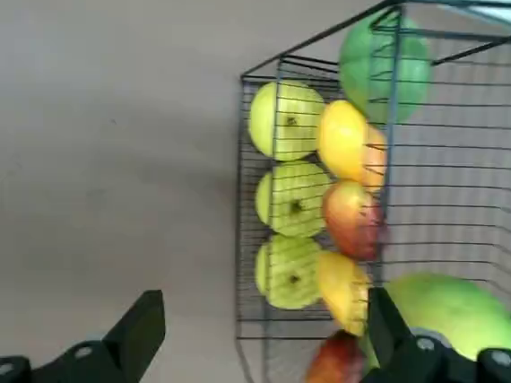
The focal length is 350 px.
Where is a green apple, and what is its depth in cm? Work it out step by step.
Pixel: (301, 105)
Endpoints: (277, 158), (292, 81)
Span in pixels = √((292 − 277)² + (158 − 81)²) = 78 px
Actual span ≈ 10.2 cm
Depth = focal length × actual span ÷ span in pixels = 350 × 10.2 ÷ 78 = 45.8 cm
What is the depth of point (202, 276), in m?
0.568
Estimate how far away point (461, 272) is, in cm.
60.0
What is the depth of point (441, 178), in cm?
57.3
